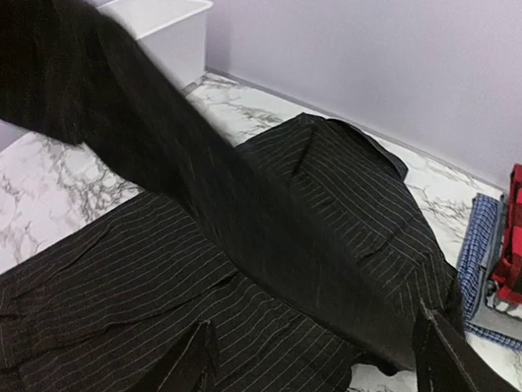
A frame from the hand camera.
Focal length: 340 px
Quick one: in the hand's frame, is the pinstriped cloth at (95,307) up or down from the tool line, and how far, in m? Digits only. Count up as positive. -0.186
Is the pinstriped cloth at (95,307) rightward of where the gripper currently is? no
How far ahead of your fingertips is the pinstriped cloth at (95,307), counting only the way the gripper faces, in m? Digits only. 0.144
